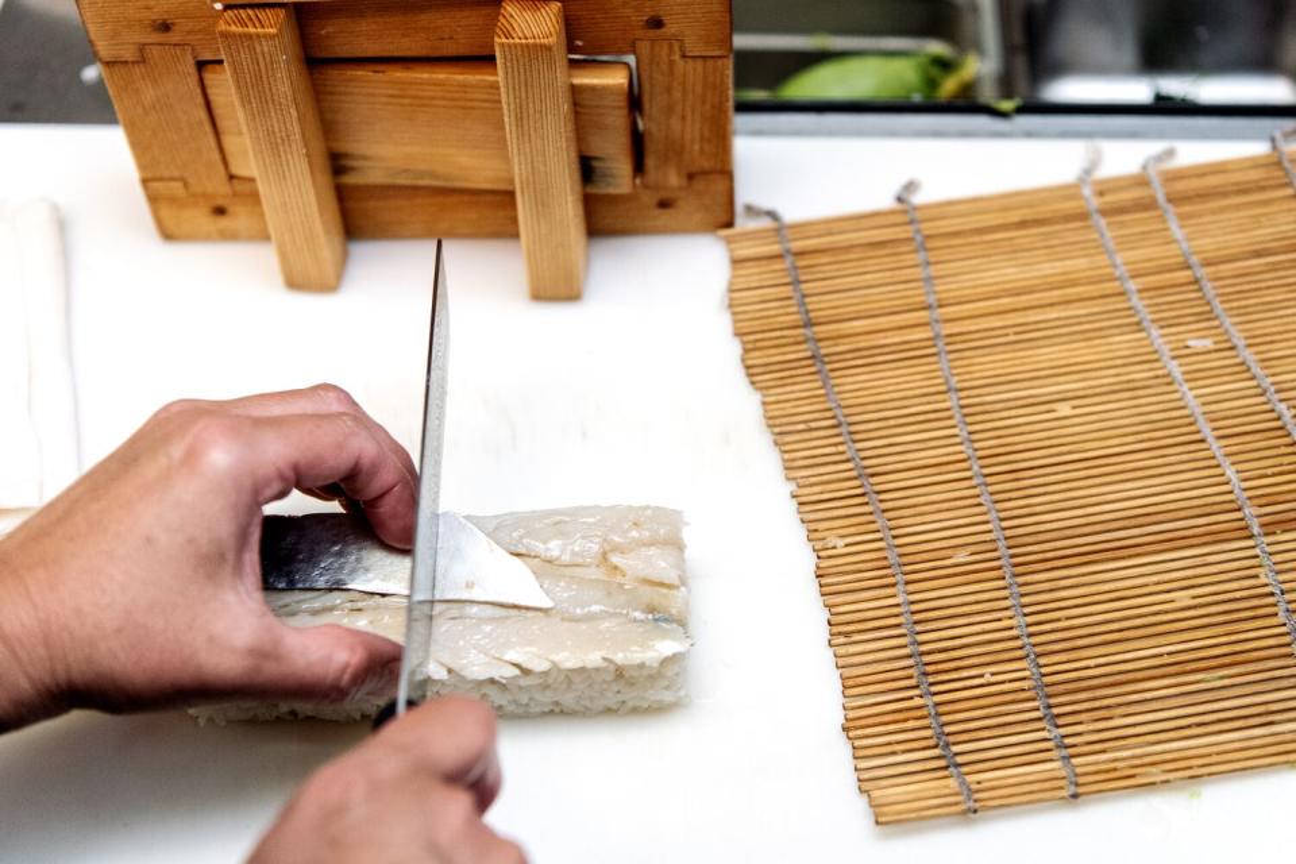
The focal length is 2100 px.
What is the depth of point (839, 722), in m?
0.735
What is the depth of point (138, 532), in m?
0.670
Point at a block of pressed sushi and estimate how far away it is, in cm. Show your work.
Position in the image: (529, 644)
Edge pixels: (197, 709), (687, 596)
Size in pixels = √((687 - 197)² + (709 - 596)²) = 503 px
Physical size ≈ 17.4 cm
Distance = focal length × physical size / size in pixels = 2100 × 17.4 / 503 = 72.6 cm
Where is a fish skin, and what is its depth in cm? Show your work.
Position in the image: (390, 567)
Edge pixels: (261, 546), (539, 583)
Size in pixels = √((539 - 261)² + (583 - 546)²) = 280 px
Physical size ≈ 9.8 cm
Distance = focal length × physical size / size in pixels = 2100 × 9.8 / 280 = 73.5 cm
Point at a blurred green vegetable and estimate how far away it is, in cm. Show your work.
Position in the image: (882, 76)
Edge pixels: (779, 84), (976, 68)
Size in pixels = √((976 - 779)² + (84 - 68)²) = 198 px
Physical size ≈ 9.3 cm
Distance = focal length × physical size / size in pixels = 2100 × 9.3 / 198 = 98.6 cm
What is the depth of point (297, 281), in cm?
86.5
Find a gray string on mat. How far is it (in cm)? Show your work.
Position in the image: (982, 488)
Edge pixels: (901, 191), (1073, 795)
Size in pixels = √((1073 - 901)² + (795 - 191)²) = 628 px
Physical size ≈ 23.4 cm
Distance = focal length × physical size / size in pixels = 2100 × 23.4 / 628 = 78.2 cm
